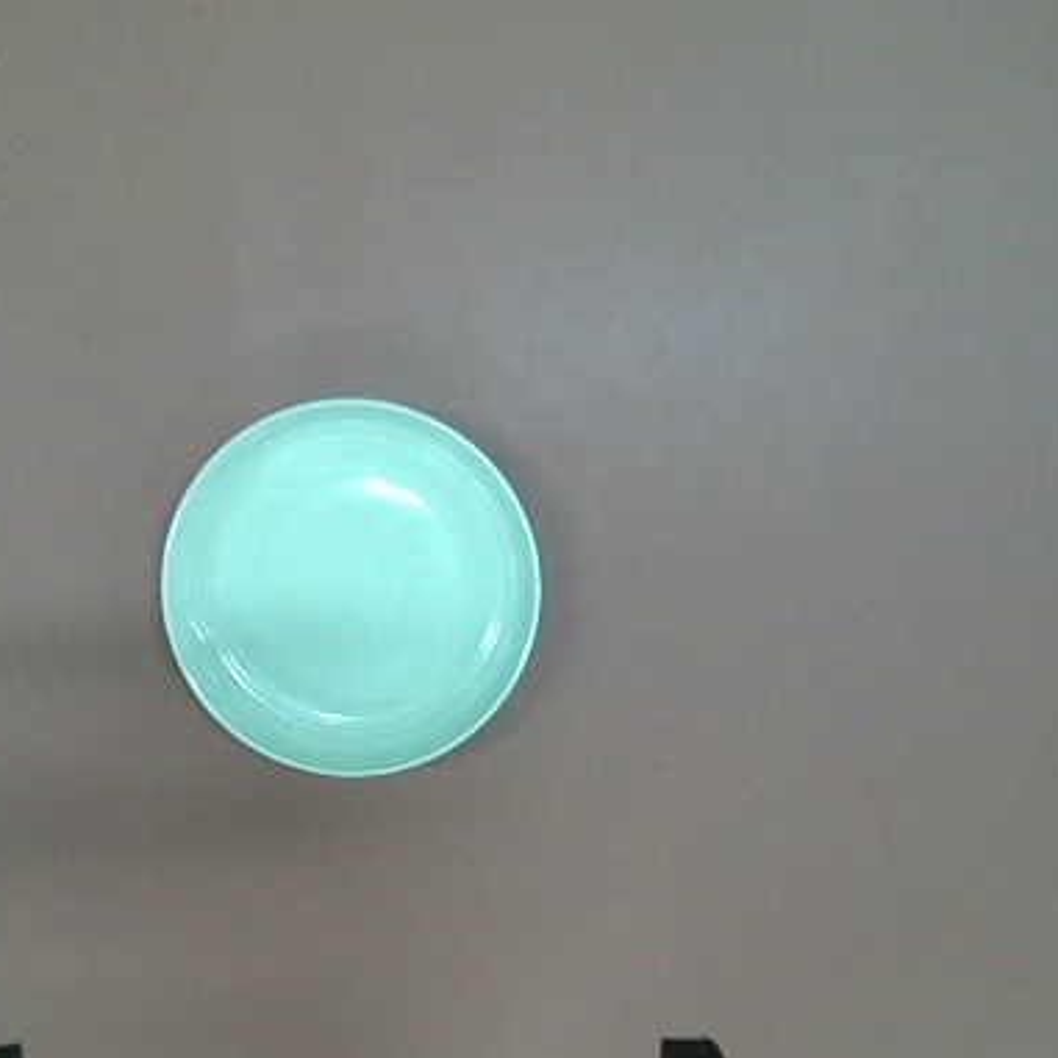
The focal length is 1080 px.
Measured across, the mint plate comes to 7.8 inches.
